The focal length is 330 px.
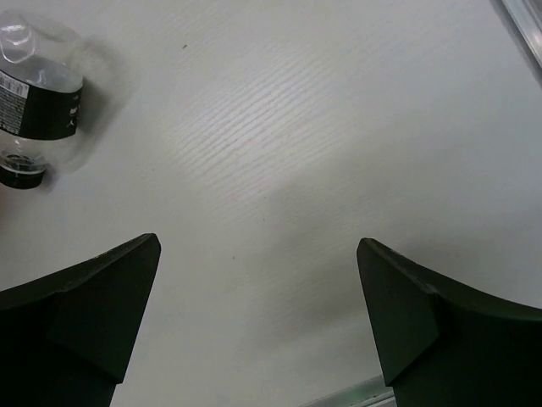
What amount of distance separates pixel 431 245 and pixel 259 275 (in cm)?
13.1

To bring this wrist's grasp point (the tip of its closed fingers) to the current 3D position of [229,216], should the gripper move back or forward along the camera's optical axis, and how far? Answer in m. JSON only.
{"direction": "forward", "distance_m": 0.119}

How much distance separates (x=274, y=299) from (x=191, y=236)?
86 mm

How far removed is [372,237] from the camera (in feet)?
0.81

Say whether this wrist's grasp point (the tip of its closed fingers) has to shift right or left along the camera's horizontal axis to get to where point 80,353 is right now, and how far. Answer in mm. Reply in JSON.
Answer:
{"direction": "left", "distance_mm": 46}

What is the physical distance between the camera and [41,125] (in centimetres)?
24.3

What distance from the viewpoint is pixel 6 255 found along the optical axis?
323mm

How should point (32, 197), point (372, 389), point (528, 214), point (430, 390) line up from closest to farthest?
1. point (430, 390)
2. point (528, 214)
3. point (372, 389)
4. point (32, 197)

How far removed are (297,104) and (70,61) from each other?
17.3 cm

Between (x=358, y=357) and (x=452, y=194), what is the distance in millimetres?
141

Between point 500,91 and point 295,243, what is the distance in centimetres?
17.4

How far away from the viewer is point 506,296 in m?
0.23

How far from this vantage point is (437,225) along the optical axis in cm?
23.4

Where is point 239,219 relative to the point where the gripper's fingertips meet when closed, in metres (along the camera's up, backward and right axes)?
(0.008, -0.117, -0.019)

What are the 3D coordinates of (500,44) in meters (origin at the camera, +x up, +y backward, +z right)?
(0.107, -0.215, 0.150)

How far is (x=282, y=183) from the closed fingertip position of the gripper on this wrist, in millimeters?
113

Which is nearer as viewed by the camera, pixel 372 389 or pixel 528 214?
pixel 528 214

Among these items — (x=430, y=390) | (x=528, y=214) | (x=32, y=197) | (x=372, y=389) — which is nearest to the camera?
(x=430, y=390)

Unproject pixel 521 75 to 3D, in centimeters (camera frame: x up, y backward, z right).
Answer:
(8.7, -21.4, 16.3)

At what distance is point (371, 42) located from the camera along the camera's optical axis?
23.1cm

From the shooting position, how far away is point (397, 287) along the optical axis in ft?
0.34

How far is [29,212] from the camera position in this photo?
31.1cm

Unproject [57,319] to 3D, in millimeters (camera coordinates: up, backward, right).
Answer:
(-27, -80, -52)

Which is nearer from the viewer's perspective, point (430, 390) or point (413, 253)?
point (430, 390)

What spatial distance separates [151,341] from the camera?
0.30 meters

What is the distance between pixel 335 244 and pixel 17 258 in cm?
30.6
